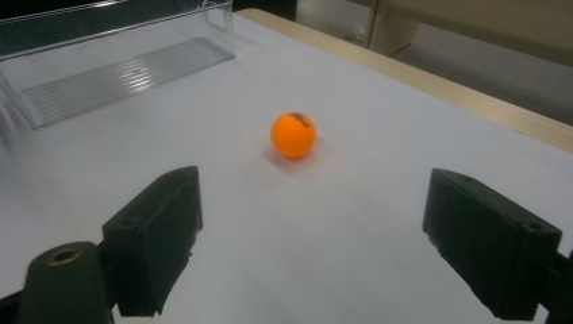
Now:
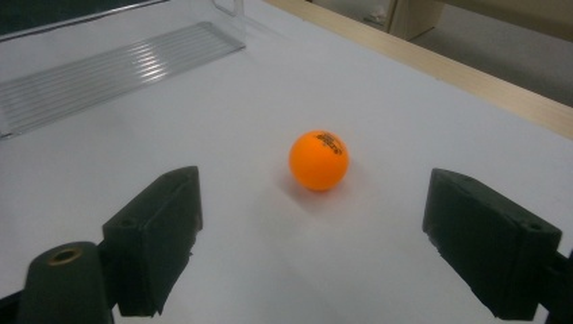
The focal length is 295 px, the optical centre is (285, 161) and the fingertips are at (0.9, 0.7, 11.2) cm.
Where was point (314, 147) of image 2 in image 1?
[288, 123]
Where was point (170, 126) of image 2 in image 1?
[175, 118]
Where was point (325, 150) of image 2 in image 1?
[296, 124]
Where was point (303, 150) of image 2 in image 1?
[280, 125]
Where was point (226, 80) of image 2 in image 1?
[219, 82]
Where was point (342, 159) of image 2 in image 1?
[310, 131]
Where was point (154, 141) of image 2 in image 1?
[163, 129]
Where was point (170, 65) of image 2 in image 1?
[172, 71]
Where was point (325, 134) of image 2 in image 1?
[296, 113]
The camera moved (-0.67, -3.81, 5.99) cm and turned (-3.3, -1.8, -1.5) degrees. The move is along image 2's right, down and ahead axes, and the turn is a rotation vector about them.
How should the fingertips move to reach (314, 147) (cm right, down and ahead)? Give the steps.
Same point in image 1: (288, 123)
Lens distortion: small
Without the rotation = (288, 123) rotated by (3.3, 1.8, 1.5) degrees = (299, 106)
Disparity in y = 106 − 147 = -41 px
Pixels from centre = 106 − 161 = -55 px
Depth = (focal length × move down − pixels from centre × move ahead) / disparity = (295 × (-3.81) − (-55) × 5.99) / (-41) = (-1123.95 − (-329.45)) / (-41) = -794.5 / (-41) = 19.4 cm
Right of the camera = (x − centre x) × depth / focal length = (314 − 285) × 19.4 / 295 = 1.9 cm
Down from the camera = (y − centre y) × depth / focal length = (147 − 161) × 19.4 / 295 = -0.9 cm
From the fingertips = (right, down, depth) − fingertips = (1.9, -0.9, 19.4) − (0.9, 0.7, 11.2) = (1.0, -1.6, 8.2) cm
Between the fingers? no
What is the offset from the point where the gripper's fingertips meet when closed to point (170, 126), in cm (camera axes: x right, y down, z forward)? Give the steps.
Same point in image 1: (175, 118)
Lens distortion: small
Without the rotation = (175, 118) rotated by (3.3, 1.8, 1.5) degrees = (186, 98)
Disparity in y = 98 − 126 = -28 px
Pixels from centre = 98 − 161 = -63 px
Depth = (focal length × move down − pixels from centre × move ahead) / disparity = (295 × (-3.81) − (-63) × 5.99) / (-28) = (-1123.95 − (-377.37)) / (-28) = -746.58 / (-28) = 26.7 cm
Right of the camera = (x − centre x) × depth / focal length = (170 − 285) × 26.7 / 295 = -10.4 cm
Down from the camera = (y − centre y) × depth / focal length = (126 − 161) × 26.7 / 295 = -3.2 cm
From the fingertips = (right, down, depth) − fingertips = (-10.4, -3.2, 26.7) − (0.9, 0.7, 11.2) = (-11.3, -3.9, 15.5) cm
Between the fingers? no
